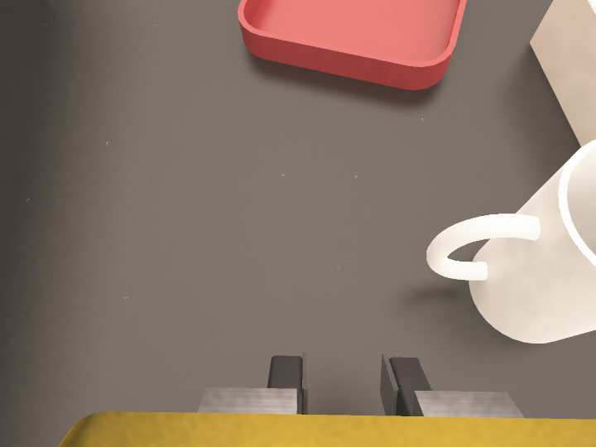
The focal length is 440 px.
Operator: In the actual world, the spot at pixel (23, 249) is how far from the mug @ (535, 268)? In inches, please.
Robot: roughly 12.0 in
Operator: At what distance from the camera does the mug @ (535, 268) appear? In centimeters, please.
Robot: Maybe 18.7 cm.
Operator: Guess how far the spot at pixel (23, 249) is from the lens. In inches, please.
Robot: 11.5 in, roughly.
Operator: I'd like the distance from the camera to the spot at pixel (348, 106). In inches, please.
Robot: 12.6 in.
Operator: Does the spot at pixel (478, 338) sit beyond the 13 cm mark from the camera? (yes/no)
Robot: yes
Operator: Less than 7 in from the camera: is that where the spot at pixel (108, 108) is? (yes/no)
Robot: no
